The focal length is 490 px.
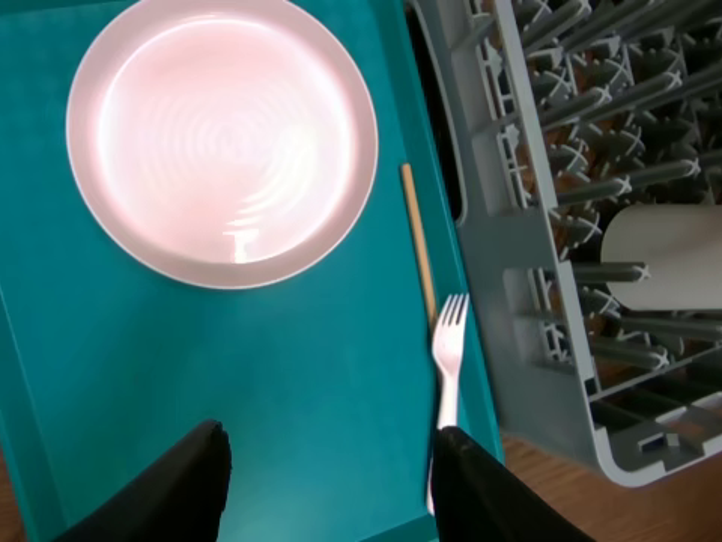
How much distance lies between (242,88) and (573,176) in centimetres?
24.4

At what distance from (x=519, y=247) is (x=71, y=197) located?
0.885 ft

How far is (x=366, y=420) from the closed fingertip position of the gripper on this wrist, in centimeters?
25.4

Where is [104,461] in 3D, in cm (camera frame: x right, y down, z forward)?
(-15.9, 11.8, 29.2)

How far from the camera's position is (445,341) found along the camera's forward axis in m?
0.340

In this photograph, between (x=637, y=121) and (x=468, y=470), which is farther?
(x=637, y=121)

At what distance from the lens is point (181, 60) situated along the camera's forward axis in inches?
11.74

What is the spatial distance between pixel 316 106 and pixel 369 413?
21.1 centimetres

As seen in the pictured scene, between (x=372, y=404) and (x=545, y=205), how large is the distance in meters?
0.173

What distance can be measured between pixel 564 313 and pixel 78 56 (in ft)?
1.053

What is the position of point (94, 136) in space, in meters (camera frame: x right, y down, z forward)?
(-0.158, -0.080, 0.280)

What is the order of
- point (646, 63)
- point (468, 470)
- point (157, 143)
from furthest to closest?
point (646, 63) > point (157, 143) > point (468, 470)

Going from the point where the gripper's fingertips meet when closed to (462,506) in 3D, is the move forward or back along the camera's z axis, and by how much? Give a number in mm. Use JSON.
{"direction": "back", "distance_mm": 18}

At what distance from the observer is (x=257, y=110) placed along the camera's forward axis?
0.314m

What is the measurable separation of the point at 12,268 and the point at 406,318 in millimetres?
251

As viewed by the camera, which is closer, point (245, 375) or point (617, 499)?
point (245, 375)

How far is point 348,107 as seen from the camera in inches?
12.80

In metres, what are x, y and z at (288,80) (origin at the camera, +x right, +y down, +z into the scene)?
(-0.048, -0.125, 0.318)

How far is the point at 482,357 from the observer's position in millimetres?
348

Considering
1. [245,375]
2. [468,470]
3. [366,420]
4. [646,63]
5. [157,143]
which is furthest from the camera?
[646,63]

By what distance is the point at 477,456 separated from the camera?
0.079 m

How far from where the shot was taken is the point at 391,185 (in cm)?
34.4

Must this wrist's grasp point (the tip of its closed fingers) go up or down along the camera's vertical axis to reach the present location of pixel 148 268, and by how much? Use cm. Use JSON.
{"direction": "up", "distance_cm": 3.5}

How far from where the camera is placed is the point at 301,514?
32.7 cm

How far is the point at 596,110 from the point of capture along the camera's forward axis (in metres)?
0.359

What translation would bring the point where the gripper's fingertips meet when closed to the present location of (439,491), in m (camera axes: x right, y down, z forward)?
(0.021, 0.007, -0.004)
